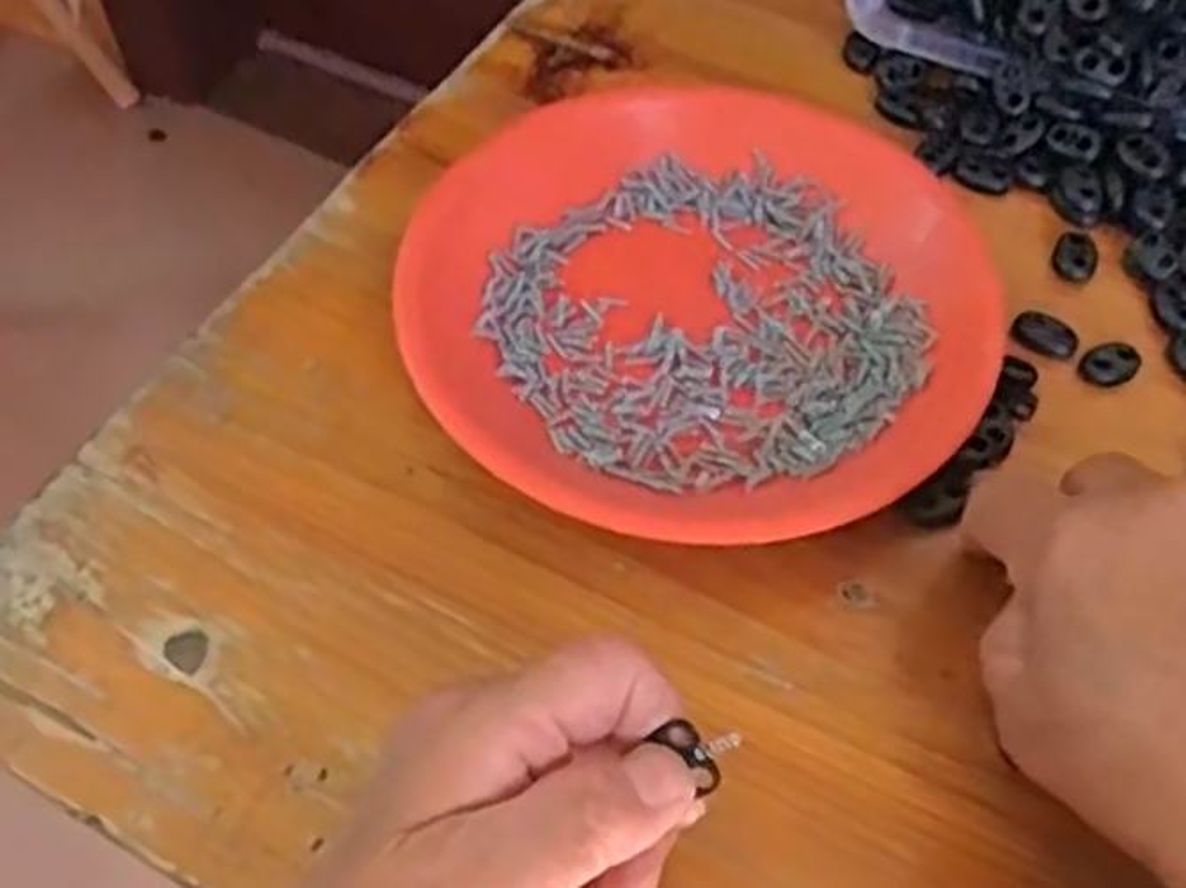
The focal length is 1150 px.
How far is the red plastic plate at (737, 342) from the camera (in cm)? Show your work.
Edge pixels: (392, 315), (1005, 315)
Real span ≈ 21.0 cm
Apparent span = 1005 − 392 = 613 px
Distance from the camera = focal length × real span ÷ apparent span = 1150 × 21.0 ÷ 613 = 39.4 cm
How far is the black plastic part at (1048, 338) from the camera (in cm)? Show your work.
Edge pixels: (1013, 321), (1077, 349)
Real span ≈ 2.4 cm
Apparent span = √((1077 − 1013)² + (349 − 321)²) = 70 px
Distance from the camera = focal length × real span ÷ apparent span = 1150 × 2.4 ÷ 70 = 39.4 cm
